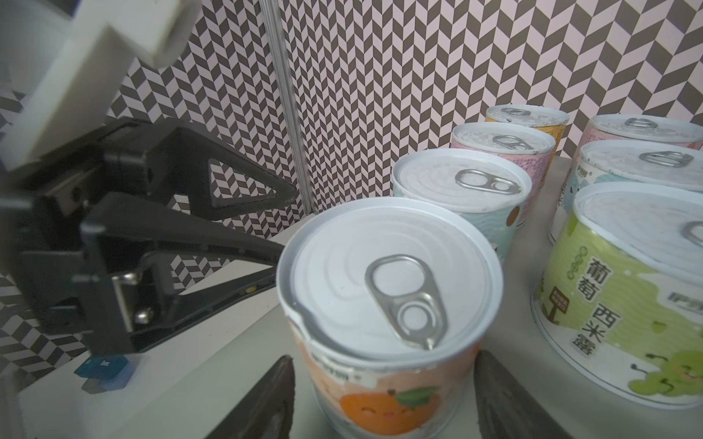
**Question:** The orange can near 388,296 is how far from the camera?
A: 7.2 centimetres B: 12.1 centimetres C: 4.2 centimetres
**Answer:** A

**Question:** which is nearer, pixel 224,127 or pixel 78,39
A: pixel 78,39 B: pixel 224,127
**Answer:** A

**Question:** At what distance from the camera does pixel 380,62 appear?
A: 75.8 centimetres B: 51.1 centimetres C: 23.3 centimetres D: 34.5 centimetres
**Answer:** B

